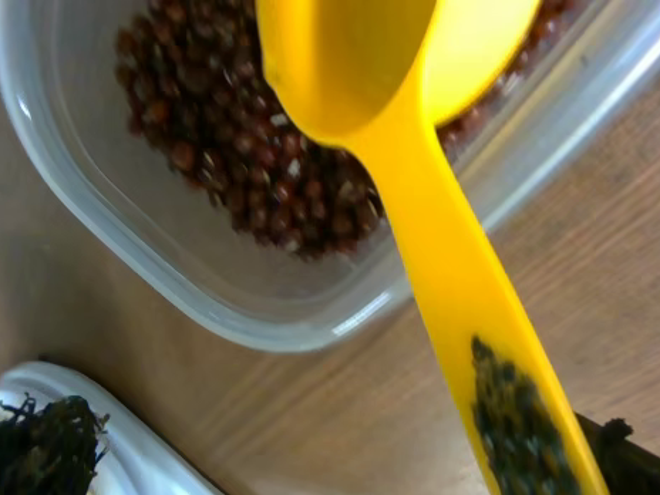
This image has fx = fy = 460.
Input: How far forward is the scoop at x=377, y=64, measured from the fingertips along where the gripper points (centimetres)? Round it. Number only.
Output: 4
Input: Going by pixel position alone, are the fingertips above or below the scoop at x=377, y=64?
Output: Below
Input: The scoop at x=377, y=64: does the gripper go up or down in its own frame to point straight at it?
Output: up
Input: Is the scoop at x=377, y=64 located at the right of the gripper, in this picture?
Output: Yes
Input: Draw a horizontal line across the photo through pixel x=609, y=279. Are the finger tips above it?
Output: No
